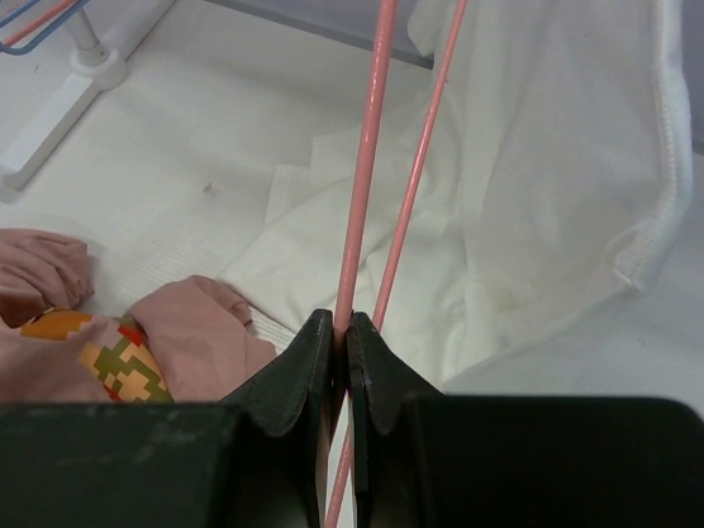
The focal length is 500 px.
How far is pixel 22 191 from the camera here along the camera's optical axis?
1.668 feet

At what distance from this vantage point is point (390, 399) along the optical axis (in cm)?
8.3

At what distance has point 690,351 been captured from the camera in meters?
0.450

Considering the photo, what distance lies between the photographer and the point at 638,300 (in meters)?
0.190

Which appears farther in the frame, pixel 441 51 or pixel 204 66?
pixel 204 66

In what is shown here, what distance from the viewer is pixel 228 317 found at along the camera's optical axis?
15.68 inches

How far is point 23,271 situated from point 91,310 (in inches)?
2.70

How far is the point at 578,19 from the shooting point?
24.0 centimetres

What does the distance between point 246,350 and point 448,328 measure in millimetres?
171

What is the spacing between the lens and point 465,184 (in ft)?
1.511

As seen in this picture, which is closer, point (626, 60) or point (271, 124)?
point (626, 60)

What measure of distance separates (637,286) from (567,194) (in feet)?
0.258

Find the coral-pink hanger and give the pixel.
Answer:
(369, 139)

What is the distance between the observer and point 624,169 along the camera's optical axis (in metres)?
0.199

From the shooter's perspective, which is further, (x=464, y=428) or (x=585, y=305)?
(x=585, y=305)

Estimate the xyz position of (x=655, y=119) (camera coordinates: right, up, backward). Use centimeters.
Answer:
(10.9, 5.2, -17.9)

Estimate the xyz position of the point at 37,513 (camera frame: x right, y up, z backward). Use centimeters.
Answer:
(-1.9, -1.5, -3.0)

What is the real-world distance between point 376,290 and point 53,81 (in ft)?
1.534
